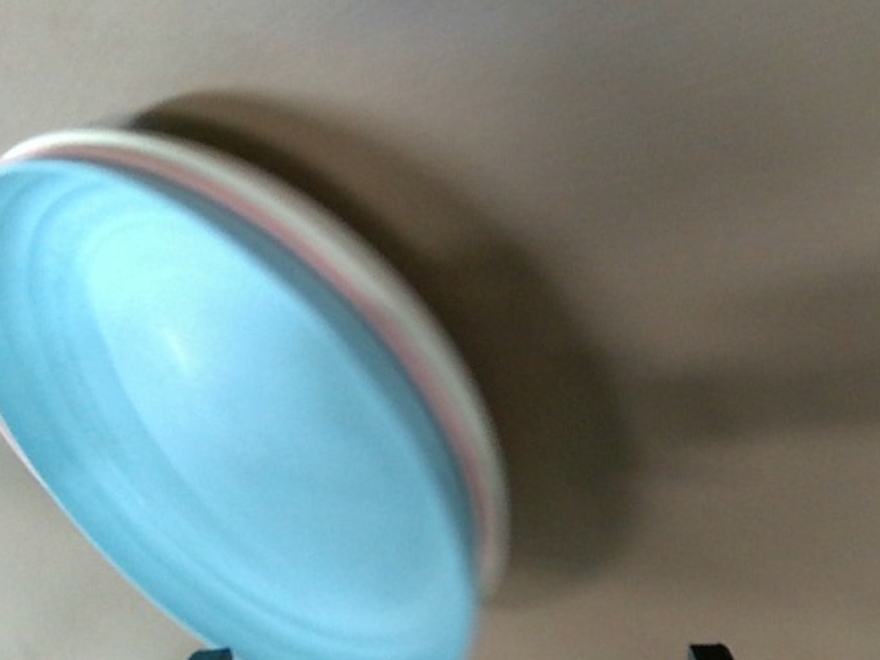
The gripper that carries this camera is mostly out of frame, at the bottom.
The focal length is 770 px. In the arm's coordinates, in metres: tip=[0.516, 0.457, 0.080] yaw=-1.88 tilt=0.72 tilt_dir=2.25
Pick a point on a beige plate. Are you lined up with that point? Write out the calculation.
Beige plate: pixel (494, 504)
Spot straight below the gripper: (595, 426)
Gap right in the image: about -0.020 m
Gap up in the image: about -0.018 m
Image right, in the arm's axes = (cos(yaw), sin(yaw)) = (cos(-1.88), sin(-1.88)) = (-0.304, -0.953)
Image up, in the arm's axes = (-sin(yaw), cos(yaw)) = (0.953, -0.304)
Move = gap right * image right + gap up * image up = -0.020 * (-0.304, -0.953) + (-0.018) * (0.953, -0.304) = (-0.011, 0.025) m
New position = tip + move = (0.516, 0.457) + (-0.011, 0.025) = (0.505, 0.482) m
Length of the move = sqrt((-0.011)^2 + 0.025^2) = 0.027 m
Lined up (within 0.02 m)? 0.027 >= 0.02, so no
